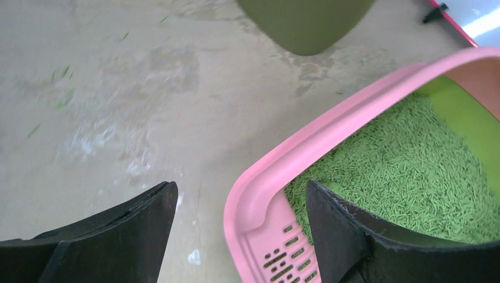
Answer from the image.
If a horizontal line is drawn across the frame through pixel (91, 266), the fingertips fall above it.
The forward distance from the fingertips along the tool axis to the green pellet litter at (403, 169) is 12 cm.
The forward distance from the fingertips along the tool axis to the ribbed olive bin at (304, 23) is 26 cm.
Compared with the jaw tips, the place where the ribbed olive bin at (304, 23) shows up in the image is higher.
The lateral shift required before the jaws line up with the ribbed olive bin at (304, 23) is 8 cm right.
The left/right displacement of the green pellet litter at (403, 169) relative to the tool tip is 21 cm right.
